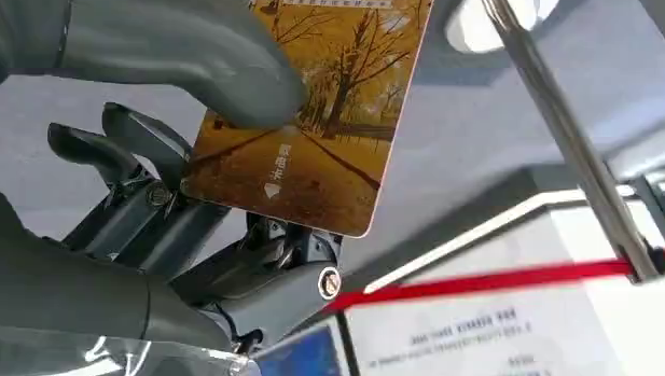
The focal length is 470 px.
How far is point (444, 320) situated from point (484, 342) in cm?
24.1

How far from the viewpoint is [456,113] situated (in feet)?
6.506

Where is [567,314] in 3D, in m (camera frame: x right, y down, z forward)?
(1.111, 0.600, 2.328)

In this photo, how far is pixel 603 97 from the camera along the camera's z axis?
2143 mm

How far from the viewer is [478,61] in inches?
66.15

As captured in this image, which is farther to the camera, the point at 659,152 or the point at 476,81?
the point at 659,152

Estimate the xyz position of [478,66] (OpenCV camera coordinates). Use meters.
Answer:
(0.514, -0.436, 1.698)

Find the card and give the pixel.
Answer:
[331,74]

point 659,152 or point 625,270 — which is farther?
point 659,152

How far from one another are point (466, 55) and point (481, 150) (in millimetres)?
872

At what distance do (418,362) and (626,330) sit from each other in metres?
1.081

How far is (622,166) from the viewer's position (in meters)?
2.926

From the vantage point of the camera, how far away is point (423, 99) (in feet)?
5.996

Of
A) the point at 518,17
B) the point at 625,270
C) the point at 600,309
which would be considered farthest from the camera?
the point at 600,309

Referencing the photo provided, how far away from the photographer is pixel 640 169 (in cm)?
289.9

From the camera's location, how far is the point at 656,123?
102.62 inches

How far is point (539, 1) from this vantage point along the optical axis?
137.0 cm

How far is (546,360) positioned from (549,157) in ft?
3.552
